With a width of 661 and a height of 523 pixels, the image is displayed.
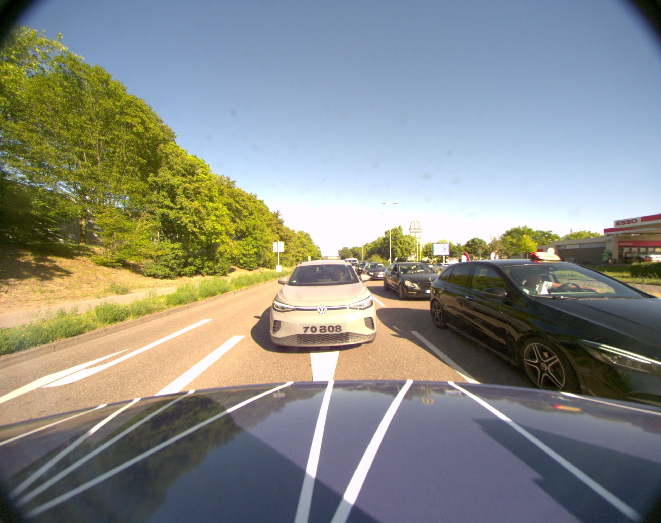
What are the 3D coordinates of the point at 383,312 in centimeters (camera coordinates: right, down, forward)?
(169, 157, 752)

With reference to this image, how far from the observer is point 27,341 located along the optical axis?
4.57 m

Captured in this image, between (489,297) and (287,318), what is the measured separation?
3405mm

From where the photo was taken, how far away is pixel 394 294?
38.1 ft

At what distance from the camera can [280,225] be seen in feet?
149

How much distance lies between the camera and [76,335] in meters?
4.95

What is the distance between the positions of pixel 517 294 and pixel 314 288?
3.75 meters

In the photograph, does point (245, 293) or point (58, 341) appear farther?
point (245, 293)

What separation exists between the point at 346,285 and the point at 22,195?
15556mm

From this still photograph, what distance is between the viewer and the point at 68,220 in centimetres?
1073

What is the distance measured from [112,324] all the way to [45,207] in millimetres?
9936

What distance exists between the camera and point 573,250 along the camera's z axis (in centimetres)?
4026

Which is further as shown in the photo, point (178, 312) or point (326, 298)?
point (178, 312)

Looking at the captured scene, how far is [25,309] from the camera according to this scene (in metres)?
7.48

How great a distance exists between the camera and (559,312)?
2763 millimetres

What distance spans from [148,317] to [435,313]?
8080mm

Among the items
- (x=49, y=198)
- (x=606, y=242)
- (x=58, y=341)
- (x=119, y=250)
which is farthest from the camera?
(x=606, y=242)

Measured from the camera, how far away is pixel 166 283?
47.7 feet

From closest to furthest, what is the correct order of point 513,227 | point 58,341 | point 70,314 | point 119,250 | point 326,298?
1. point 326,298
2. point 58,341
3. point 70,314
4. point 119,250
5. point 513,227

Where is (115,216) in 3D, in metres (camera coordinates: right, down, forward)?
(-13.55, -2.95, 14.55)

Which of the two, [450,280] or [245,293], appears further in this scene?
[245,293]

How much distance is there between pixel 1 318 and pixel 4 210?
19.0 feet

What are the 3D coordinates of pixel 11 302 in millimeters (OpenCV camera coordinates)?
(-10547, 1264, 7636)
